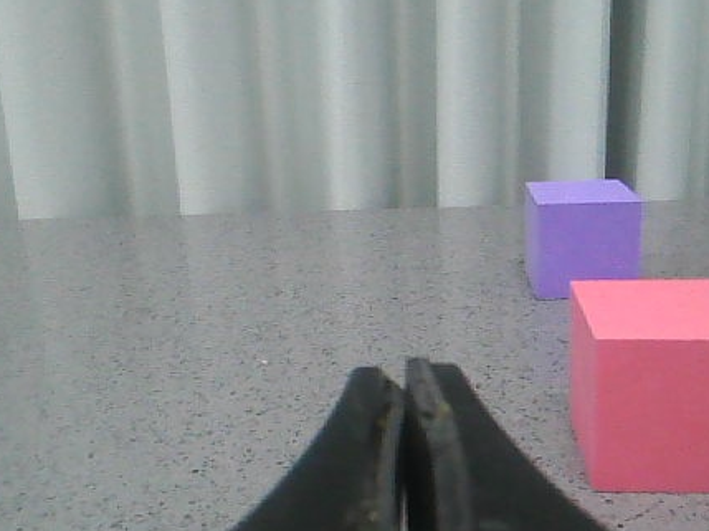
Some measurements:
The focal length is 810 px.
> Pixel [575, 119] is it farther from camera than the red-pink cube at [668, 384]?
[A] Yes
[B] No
A
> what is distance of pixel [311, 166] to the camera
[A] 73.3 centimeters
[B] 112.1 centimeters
A
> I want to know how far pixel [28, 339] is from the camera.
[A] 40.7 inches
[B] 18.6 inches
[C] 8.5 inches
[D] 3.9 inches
B
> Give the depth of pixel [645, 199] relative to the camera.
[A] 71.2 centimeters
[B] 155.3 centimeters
A
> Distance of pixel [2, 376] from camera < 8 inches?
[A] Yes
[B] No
B
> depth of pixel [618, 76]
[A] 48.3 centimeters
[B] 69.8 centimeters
B
